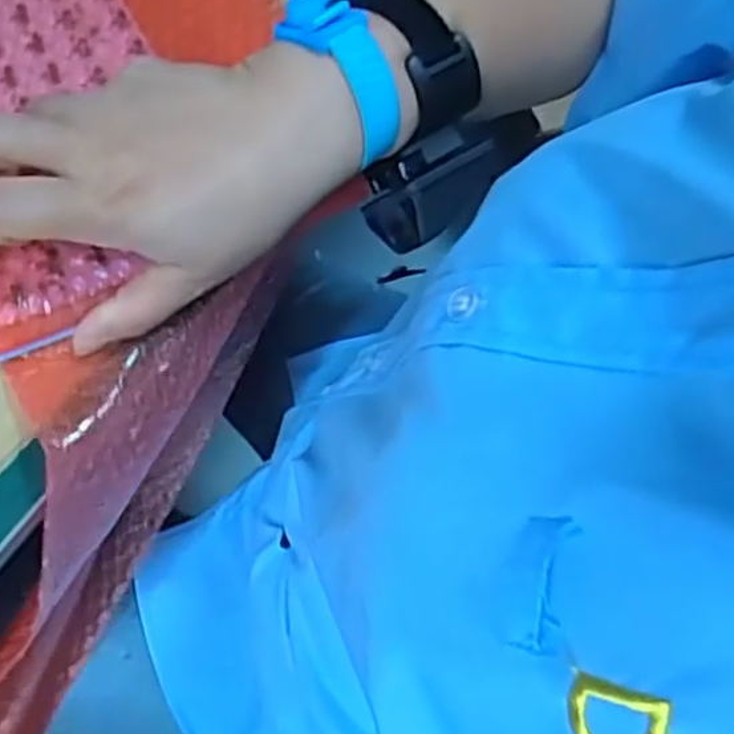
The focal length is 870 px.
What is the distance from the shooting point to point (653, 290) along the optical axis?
25.3 centimetres

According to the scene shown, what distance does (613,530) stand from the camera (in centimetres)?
21.5

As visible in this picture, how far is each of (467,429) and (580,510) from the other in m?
0.046

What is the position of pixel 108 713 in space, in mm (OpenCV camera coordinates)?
(-153, 204, 501)

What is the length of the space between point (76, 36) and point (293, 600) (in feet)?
0.933

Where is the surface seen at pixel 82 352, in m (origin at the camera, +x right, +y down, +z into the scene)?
(-0.119, -0.006, 0.351)

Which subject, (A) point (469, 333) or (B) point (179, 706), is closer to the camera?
(A) point (469, 333)

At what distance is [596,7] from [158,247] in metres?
0.230

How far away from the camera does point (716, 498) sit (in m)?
0.206

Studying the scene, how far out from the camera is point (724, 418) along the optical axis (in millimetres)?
221

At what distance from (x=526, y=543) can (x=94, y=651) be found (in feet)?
1.229

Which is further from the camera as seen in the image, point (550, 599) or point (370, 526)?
point (370, 526)

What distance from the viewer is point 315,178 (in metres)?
0.346

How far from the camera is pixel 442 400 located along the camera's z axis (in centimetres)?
27.3

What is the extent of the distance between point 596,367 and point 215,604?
0.342m

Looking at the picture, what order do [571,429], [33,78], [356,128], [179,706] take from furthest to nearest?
[179,706], [33,78], [356,128], [571,429]

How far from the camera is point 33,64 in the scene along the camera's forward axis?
15.18 inches

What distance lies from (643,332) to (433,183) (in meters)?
0.155

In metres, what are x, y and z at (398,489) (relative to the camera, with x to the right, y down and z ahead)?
(0.008, 0.036, 0.259)

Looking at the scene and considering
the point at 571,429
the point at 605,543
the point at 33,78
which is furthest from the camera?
the point at 33,78

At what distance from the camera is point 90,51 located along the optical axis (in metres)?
0.396

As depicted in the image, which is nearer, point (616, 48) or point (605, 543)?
point (605, 543)

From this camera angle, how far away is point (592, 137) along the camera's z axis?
30.1cm
